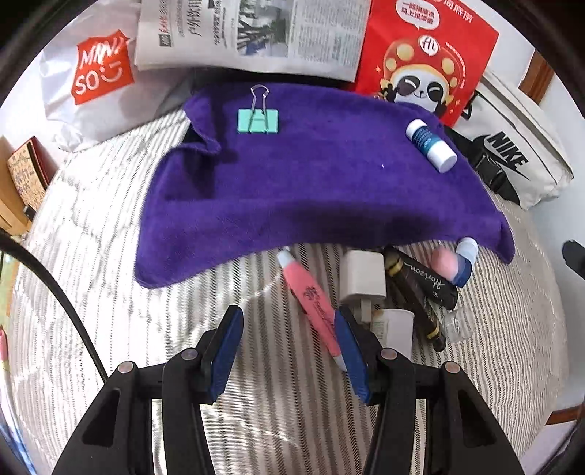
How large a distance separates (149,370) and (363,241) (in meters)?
0.152

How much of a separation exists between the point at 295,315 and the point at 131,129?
0.313m

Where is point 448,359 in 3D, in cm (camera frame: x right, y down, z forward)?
(12.7, 8.4, 12.9)

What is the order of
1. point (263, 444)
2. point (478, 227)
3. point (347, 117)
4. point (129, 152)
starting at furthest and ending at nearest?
1. point (347, 117)
2. point (129, 152)
3. point (478, 227)
4. point (263, 444)

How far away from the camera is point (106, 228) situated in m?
0.150

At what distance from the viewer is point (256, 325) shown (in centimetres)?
13.2

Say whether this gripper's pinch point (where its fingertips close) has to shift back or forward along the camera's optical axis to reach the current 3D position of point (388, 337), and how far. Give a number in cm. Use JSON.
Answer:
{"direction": "back", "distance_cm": 1.8}

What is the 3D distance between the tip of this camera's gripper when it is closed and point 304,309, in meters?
0.013

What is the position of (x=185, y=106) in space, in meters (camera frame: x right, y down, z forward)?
(-0.115, -0.166, 0.194)

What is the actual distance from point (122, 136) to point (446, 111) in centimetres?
50.7

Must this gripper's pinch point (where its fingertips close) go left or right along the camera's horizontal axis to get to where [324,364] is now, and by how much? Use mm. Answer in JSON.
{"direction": "right", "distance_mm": 23}

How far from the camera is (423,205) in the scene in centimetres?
19.3

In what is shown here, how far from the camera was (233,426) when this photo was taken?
0.101 m

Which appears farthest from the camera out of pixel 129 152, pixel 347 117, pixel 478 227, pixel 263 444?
pixel 347 117

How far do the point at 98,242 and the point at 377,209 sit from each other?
0.224 metres

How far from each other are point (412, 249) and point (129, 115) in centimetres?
35.1

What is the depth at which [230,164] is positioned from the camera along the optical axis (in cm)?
18.6

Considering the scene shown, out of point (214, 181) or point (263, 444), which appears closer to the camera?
point (263, 444)

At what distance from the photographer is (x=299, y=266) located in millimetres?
142

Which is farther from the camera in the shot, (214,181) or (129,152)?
(129,152)

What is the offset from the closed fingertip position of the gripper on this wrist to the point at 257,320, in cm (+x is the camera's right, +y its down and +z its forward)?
(-1.8, 0.7, 0.4)

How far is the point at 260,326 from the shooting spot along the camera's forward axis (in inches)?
5.21

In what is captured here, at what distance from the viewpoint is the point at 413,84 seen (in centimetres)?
21.9

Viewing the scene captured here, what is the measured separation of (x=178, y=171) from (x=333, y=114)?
0.212 m

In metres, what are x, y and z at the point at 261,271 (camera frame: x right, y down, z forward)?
(-0.017, 0.012, 0.149)

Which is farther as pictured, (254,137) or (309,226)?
(254,137)

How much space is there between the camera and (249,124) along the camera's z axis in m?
0.203
